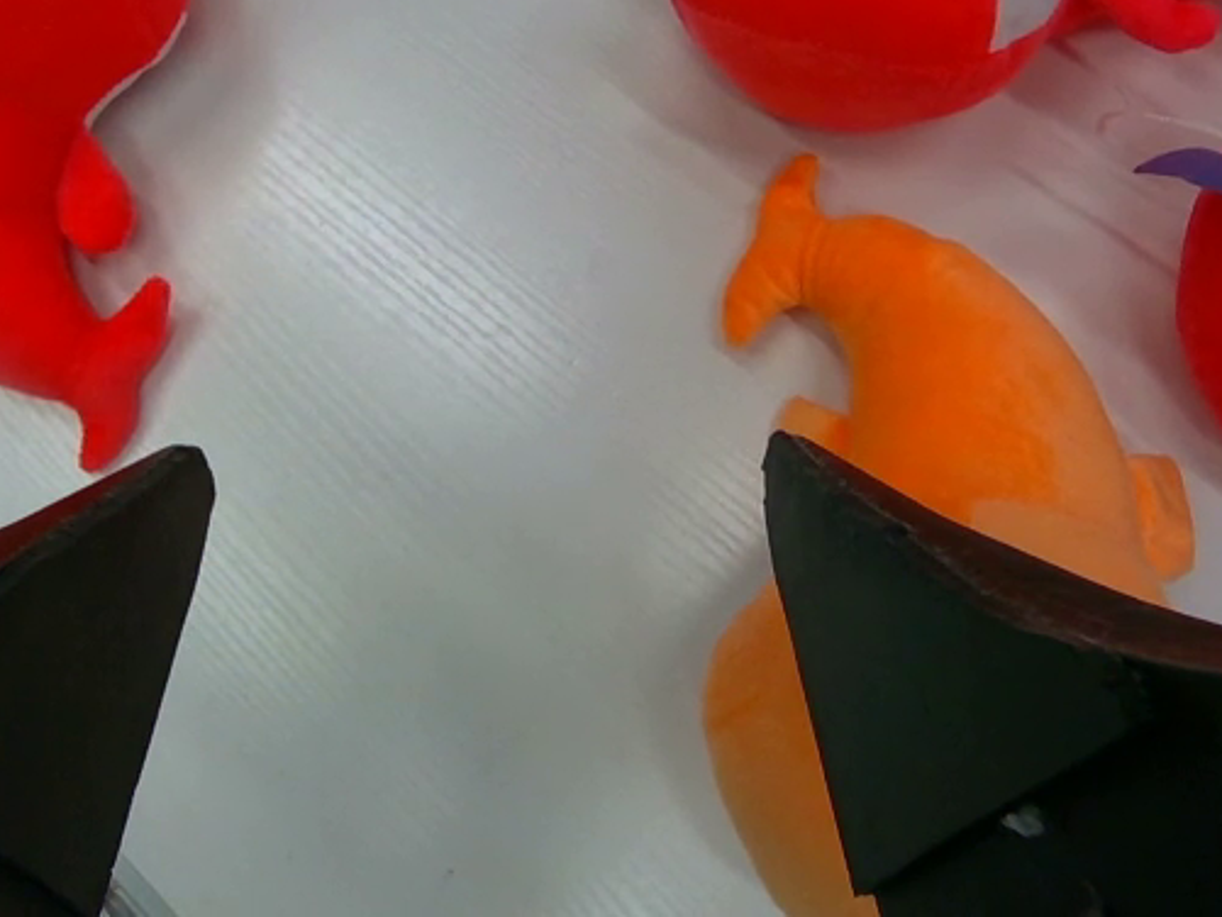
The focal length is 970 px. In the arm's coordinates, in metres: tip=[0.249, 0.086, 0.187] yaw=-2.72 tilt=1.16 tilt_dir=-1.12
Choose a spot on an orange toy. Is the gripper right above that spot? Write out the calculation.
Orange toy: at (952, 454)
Spot straight below the gripper: (545, 546)
Offset right in the picture ≈ 0.106 m
Offset up in the picture ≈ 0.014 m
Picture right, in the arm's axes = (cos(yaw), sin(yaw)) = (cos(-2.72), sin(-2.72)) = (-0.912, -0.409)
Picture up, in the arm's axes = (-sin(yaw), cos(yaw)) = (0.409, -0.912)
Move = offset right * picture right + offset up * picture up = 0.106 * (-0.912, -0.409) + 0.014 * (0.409, -0.912) = (-0.091, -0.056) m
Target = tip + move = (0.249, 0.086) + (-0.091, -0.056) = (0.158, 0.030) m
Distance to move = sqrt((-0.091)^2 + (-0.056)^2) = 0.107 m
Lined up (within 0.02 m)? 0.107 >= 0.02, so no
